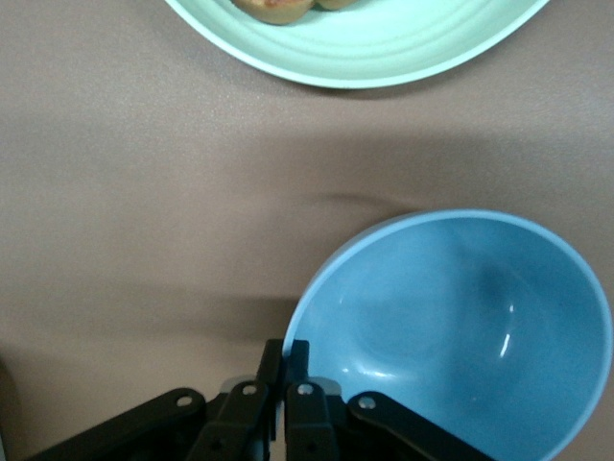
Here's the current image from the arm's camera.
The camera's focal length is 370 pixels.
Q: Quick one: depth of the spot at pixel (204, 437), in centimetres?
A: 9cm
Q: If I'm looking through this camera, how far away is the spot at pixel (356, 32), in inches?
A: 6in
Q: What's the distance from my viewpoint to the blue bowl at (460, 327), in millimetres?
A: 191mm
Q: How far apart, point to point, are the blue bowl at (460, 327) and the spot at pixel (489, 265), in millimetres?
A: 38mm
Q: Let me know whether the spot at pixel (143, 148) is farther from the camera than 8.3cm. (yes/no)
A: Yes
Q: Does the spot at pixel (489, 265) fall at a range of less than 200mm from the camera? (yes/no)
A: Yes
